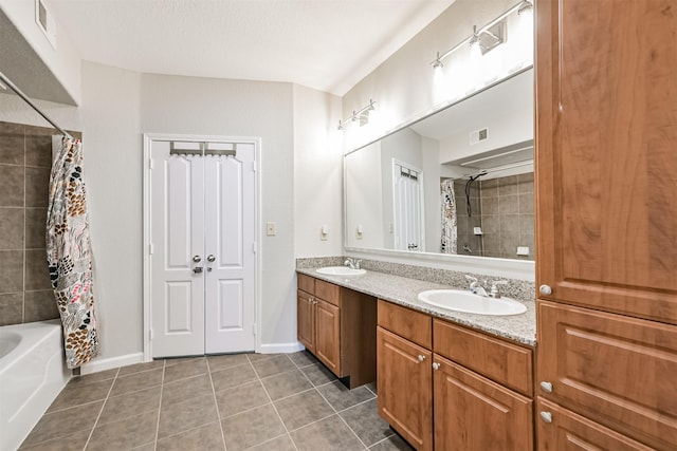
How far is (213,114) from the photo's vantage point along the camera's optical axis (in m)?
2.91

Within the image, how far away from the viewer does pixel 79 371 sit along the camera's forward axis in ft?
8.20

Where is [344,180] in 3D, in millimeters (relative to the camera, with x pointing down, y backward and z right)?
(-499, -3219, 64)

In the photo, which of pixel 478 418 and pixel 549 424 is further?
pixel 478 418

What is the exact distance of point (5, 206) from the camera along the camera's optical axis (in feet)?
7.61

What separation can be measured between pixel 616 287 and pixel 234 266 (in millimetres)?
2787

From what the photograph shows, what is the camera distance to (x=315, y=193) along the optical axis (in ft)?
10.3

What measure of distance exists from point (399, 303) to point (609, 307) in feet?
2.98

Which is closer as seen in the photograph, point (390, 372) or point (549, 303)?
point (549, 303)

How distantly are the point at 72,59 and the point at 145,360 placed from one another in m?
2.66

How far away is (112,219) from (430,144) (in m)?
2.82

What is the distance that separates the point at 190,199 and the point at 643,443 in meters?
3.15

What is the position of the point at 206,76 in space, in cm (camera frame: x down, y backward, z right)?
(-147, -288, -129)

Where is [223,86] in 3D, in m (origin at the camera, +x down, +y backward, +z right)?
(-1.39, -2.93, -1.15)

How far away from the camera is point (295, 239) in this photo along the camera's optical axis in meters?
3.04

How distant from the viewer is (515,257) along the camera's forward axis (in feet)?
5.20

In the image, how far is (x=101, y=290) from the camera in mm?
2619

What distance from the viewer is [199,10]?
2037 millimetres

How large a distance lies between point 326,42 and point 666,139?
7.58 ft

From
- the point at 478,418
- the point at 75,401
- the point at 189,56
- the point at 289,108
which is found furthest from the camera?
the point at 289,108

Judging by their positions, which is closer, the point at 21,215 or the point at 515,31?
the point at 515,31

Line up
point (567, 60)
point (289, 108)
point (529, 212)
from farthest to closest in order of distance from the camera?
1. point (289, 108)
2. point (529, 212)
3. point (567, 60)

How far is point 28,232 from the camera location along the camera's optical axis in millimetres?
2377
